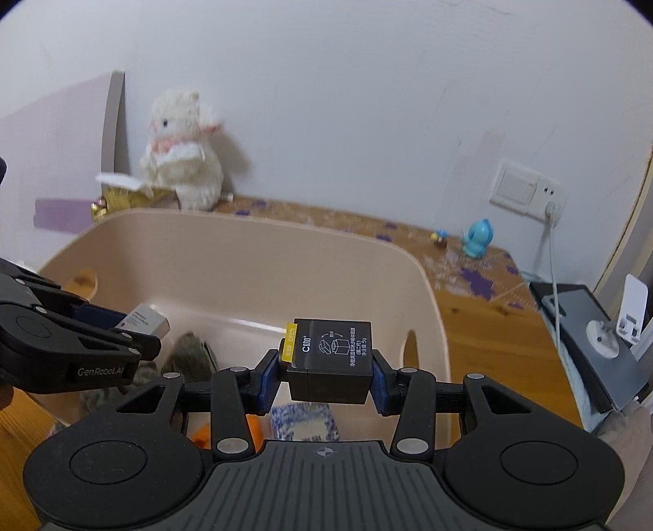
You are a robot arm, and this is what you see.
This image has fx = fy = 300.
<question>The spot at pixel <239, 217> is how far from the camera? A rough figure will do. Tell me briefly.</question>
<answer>The camera is 25 cm from the spot at pixel <239, 217>.</answer>
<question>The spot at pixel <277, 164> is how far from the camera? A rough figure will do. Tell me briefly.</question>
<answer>The camera is 53 cm from the spot at pixel <277, 164>.</answer>
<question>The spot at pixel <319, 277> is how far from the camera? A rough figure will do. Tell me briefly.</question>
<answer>The camera is 27 cm from the spot at pixel <319, 277>.</answer>
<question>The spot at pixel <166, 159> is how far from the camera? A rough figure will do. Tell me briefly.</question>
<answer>The camera is 41 cm from the spot at pixel <166, 159>.</answer>
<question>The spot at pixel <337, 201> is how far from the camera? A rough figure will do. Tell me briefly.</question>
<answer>The camera is 56 cm from the spot at pixel <337, 201>.</answer>
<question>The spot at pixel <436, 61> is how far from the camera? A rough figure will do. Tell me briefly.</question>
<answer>The camera is 37 cm from the spot at pixel <436, 61>.</answer>
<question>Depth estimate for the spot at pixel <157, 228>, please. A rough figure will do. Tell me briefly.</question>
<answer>26 cm, roughly.</answer>
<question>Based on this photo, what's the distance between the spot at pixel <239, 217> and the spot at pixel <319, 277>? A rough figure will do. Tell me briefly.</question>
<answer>I get 9 cm.</answer>
